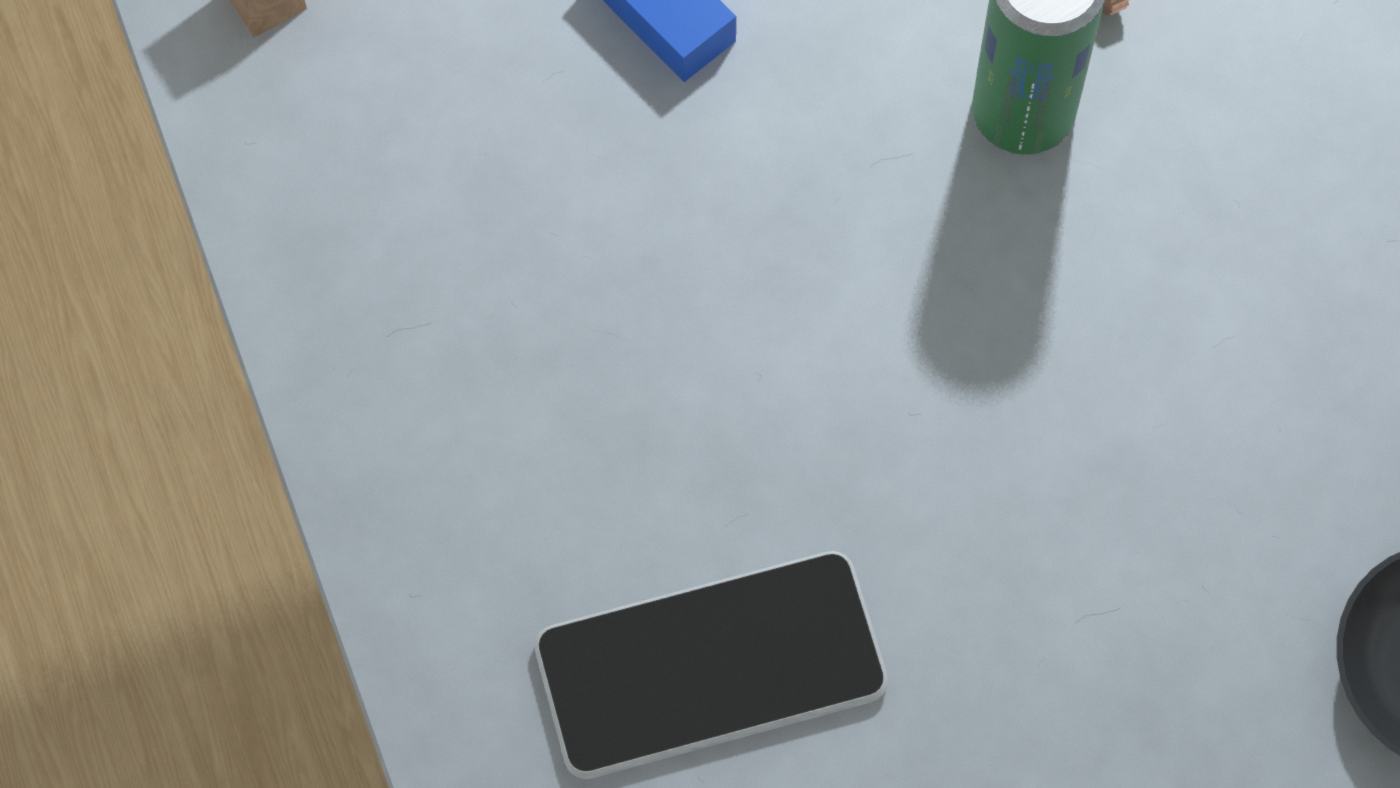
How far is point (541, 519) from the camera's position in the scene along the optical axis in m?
1.430

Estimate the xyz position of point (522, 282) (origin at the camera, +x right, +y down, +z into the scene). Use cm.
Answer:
(-8.8, -5.5, 147.5)

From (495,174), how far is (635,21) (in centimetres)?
10.7

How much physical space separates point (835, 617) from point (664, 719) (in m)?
0.094

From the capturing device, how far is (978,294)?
1.471 metres

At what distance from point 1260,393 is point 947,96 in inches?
8.65

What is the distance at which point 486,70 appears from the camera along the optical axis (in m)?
1.519

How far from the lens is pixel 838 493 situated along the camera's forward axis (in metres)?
1.433

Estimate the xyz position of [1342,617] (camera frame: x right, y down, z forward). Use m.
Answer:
(0.299, 0.104, 1.386)

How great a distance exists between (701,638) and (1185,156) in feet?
1.157

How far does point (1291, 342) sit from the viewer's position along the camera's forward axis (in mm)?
1460

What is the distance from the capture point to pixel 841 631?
4.591 ft

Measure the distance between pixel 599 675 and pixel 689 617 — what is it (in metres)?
0.051

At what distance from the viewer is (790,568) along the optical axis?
1411 mm

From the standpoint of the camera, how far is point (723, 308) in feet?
4.821

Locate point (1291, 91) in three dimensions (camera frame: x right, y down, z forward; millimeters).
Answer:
(300, -154, 1511)

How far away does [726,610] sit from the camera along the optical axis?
1.403 meters

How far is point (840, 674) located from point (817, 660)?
13 millimetres
